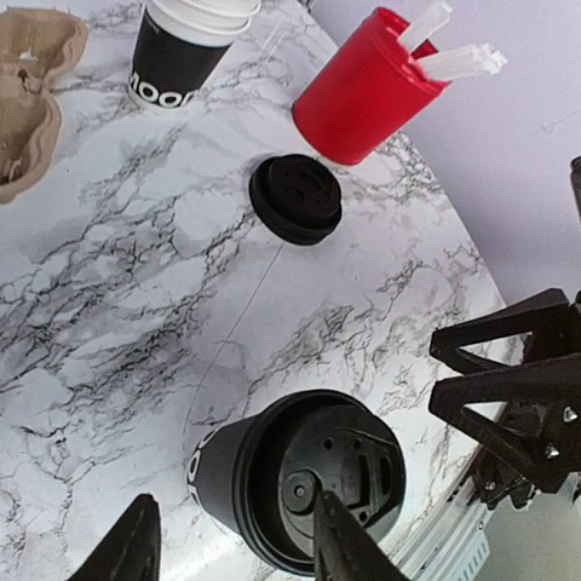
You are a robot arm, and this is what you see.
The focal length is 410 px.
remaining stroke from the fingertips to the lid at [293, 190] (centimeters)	29
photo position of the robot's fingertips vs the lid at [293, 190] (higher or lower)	lower
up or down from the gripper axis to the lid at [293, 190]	up
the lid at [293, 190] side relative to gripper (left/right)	right
